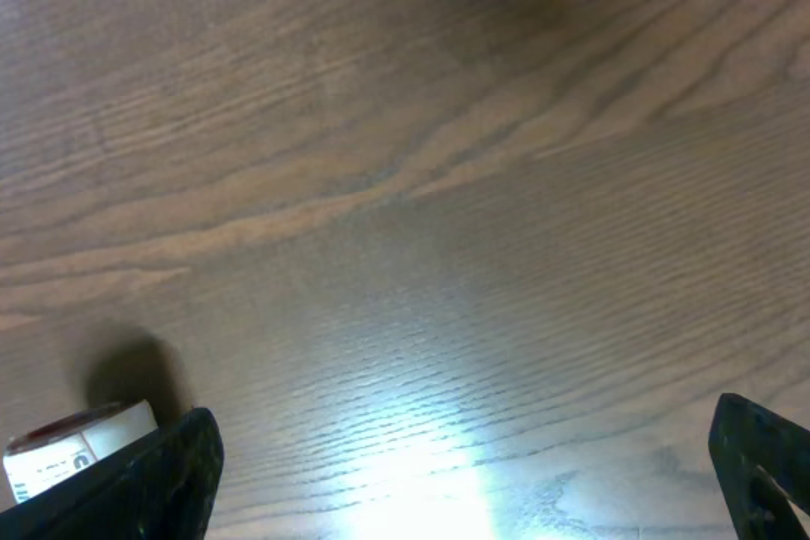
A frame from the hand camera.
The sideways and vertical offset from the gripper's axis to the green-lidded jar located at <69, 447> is 7.5 in left and 4.2 in down.
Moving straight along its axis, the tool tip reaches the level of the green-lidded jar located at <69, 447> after 4.2 in.
